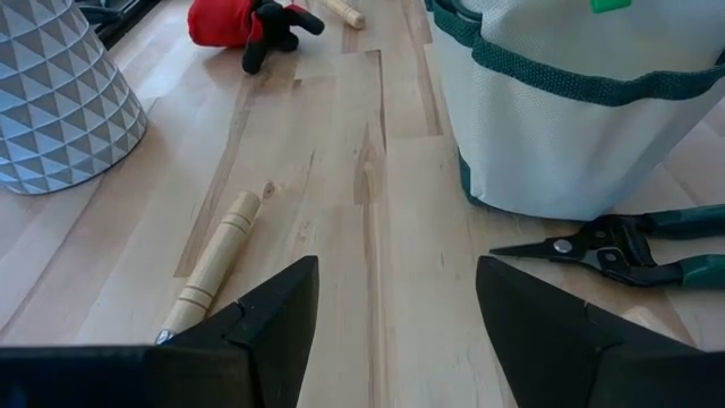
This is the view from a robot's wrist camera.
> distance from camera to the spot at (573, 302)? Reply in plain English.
Depth: 3.0 inches.
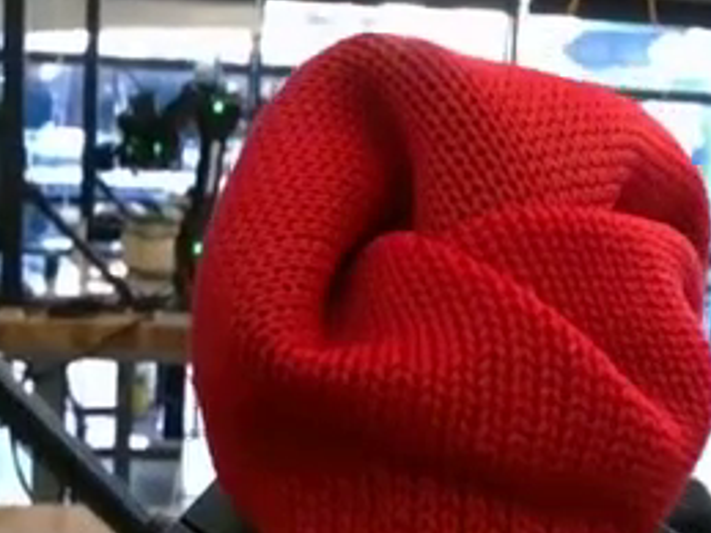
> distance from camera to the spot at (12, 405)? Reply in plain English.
Depth: 20.3 inches.
